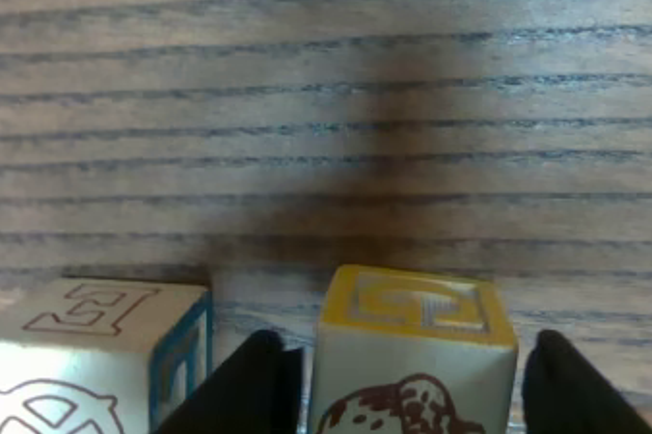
Looking at this frame, how far are the fingertips from the pretzel cube at [62, 400], in centimetres? 4.9cm
Looking at this frame, how far are the fingertips from the acorn cube at [413, 411], in centimetres? 1.0cm
